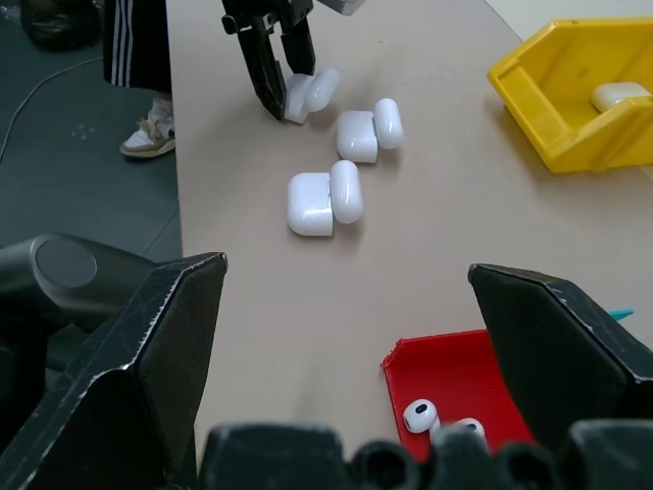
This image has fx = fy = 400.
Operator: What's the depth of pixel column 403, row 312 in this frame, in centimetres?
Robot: about 24.6 centimetres
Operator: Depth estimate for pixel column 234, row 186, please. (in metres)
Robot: about 0.297 metres
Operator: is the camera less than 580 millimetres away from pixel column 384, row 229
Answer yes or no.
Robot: yes
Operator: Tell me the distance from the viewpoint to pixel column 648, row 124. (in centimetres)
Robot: about 28.9 centimetres
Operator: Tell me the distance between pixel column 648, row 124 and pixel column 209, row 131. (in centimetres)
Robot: about 33.1 centimetres
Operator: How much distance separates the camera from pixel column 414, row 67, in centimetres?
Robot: about 39.4 centimetres
